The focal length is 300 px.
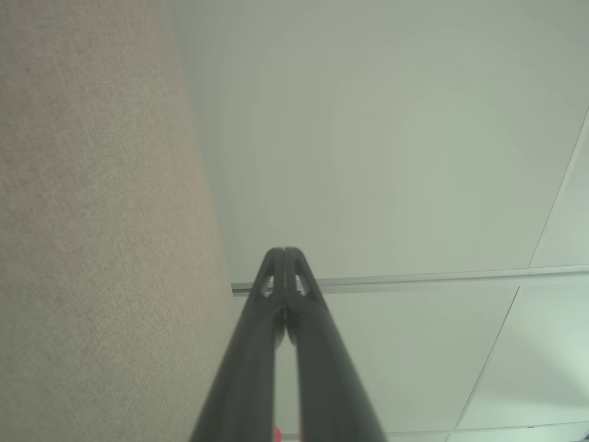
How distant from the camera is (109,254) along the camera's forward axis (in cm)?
20.6

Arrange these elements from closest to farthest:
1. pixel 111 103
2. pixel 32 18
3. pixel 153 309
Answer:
pixel 32 18
pixel 111 103
pixel 153 309

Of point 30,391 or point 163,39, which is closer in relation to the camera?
point 30,391

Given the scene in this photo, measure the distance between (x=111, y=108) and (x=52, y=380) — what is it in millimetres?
177

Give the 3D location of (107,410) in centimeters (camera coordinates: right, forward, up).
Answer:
(-13.0, 20.4, -13.2)

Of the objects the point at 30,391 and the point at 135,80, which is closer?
the point at 30,391

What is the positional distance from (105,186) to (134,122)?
68 millimetres

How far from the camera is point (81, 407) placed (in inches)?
7.18

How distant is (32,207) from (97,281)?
0.066 m

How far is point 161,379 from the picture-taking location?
0.271 m

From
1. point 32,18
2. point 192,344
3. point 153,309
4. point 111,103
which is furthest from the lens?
point 192,344

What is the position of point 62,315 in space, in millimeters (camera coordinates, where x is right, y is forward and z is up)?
(-134, 168, -55)

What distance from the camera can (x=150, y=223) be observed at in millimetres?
258

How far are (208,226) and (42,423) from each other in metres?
0.286

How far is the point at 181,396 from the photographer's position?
1.022 ft

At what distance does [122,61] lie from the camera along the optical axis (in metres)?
0.225

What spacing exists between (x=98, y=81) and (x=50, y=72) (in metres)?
0.042

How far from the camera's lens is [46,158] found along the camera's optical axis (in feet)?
0.512

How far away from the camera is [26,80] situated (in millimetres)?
143

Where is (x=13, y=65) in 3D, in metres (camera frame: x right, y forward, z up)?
(-0.137, 0.136, 0.076)

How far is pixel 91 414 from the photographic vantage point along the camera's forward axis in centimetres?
19.0

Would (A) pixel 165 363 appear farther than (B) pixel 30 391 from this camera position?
Yes

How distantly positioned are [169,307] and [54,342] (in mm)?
127
